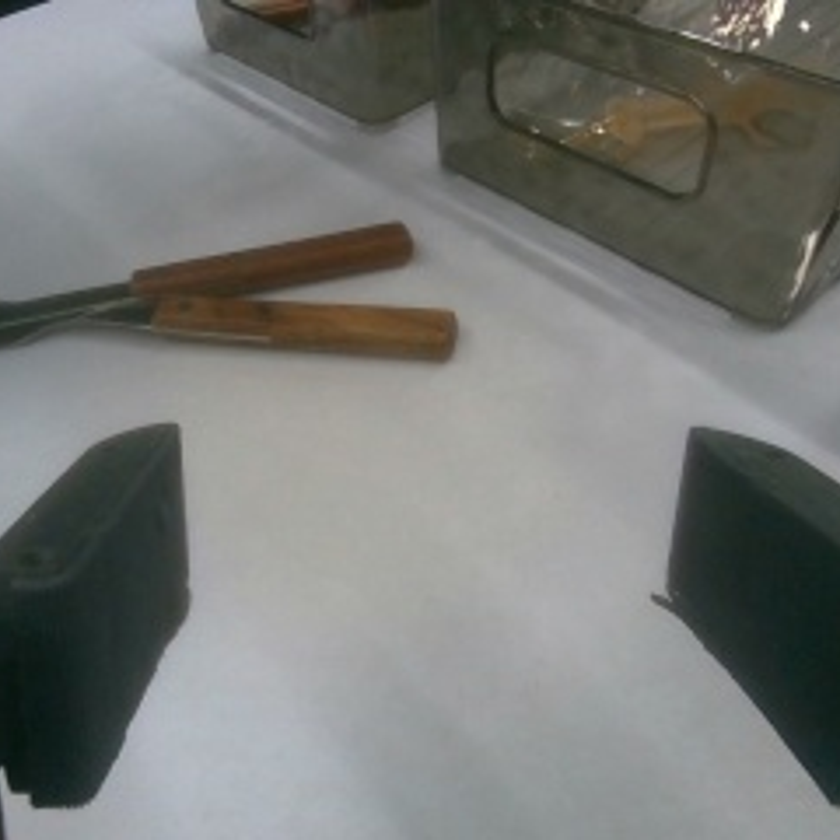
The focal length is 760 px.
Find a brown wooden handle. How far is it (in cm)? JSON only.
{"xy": [372, 330], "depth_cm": 23.4}
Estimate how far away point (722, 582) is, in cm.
8.9
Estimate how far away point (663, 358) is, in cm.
22.8
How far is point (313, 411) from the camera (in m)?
0.229
